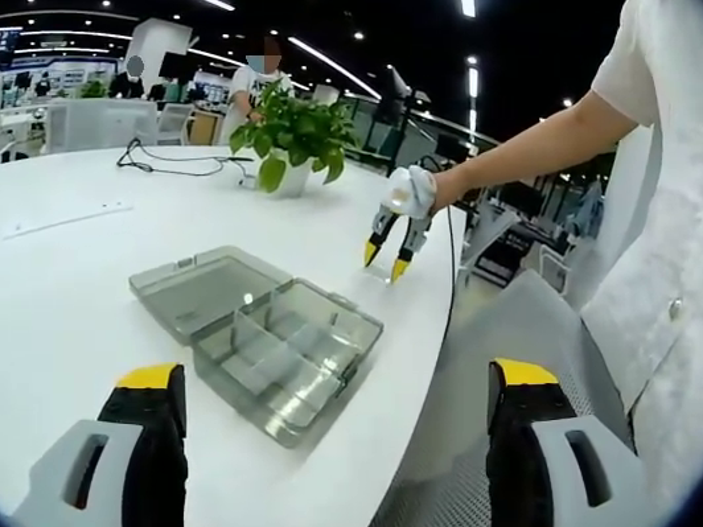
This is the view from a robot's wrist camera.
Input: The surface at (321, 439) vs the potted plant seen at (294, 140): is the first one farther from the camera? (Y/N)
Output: N
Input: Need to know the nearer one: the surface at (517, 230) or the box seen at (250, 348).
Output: The box seen at (250, 348)
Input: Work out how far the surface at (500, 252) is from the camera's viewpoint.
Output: 262.2cm
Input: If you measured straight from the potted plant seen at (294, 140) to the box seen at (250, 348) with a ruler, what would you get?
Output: 54.0cm
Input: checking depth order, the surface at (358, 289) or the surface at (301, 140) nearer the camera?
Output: The surface at (358, 289)
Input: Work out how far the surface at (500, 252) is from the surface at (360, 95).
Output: 398.7cm
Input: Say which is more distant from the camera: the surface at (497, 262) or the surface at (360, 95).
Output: The surface at (360, 95)
